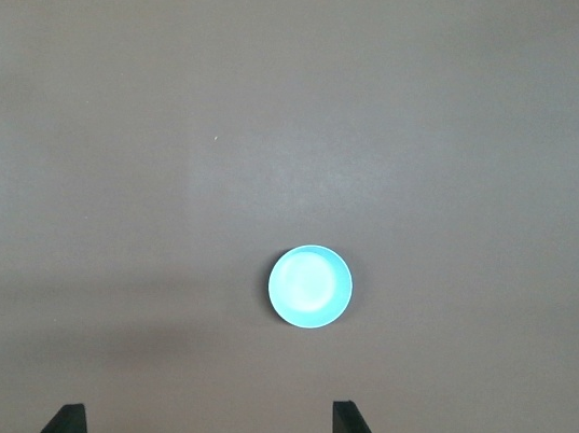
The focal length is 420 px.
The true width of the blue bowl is 12.4 cm.
